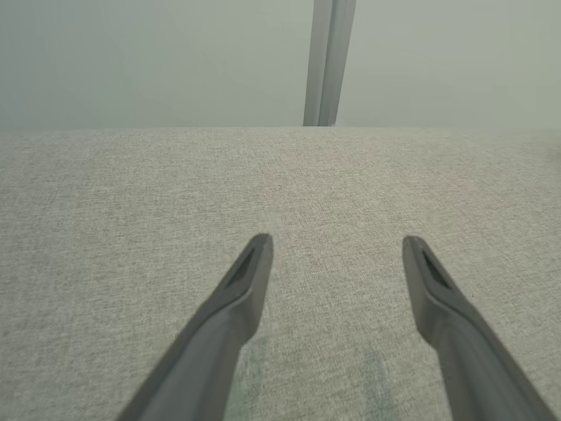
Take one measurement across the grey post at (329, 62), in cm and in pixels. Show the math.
Real span ≈ 7.0 cm
Edges: (308, 61), (345, 64)
Span in the image = sqrt((345 - 308)^2 + (64 - 61)^2) = 37 px
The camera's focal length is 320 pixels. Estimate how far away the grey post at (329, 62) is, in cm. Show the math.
Distance from the camera = focal length * real span / span in the image = 320 * 7.0 / 37 = 60.5 cm
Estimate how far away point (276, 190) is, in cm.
21.7
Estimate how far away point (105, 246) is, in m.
0.16
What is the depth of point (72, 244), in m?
0.16
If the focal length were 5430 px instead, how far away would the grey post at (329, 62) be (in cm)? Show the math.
Distance from the camera = focal length * real span / span in the image = 5430 * 7.0 / 37 = 1027.3 cm
